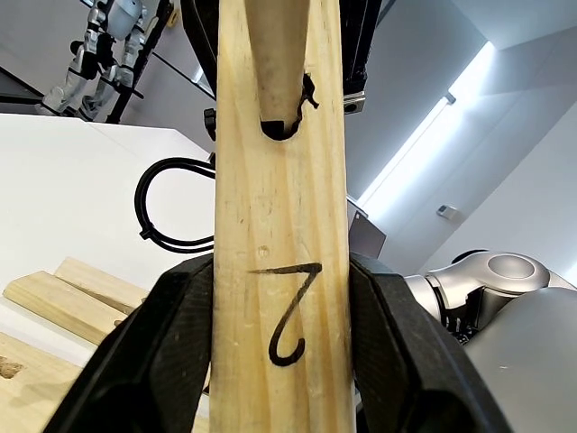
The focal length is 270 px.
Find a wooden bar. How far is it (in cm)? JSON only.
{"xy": [281, 378], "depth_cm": 7.5}
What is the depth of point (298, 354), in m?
0.076
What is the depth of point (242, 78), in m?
0.086
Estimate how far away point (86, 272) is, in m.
0.320
